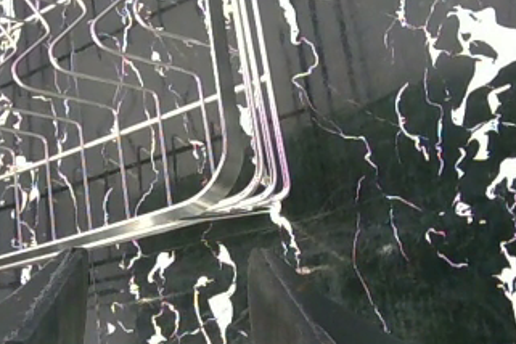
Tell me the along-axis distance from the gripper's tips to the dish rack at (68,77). 0.265 meters
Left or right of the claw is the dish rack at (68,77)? left
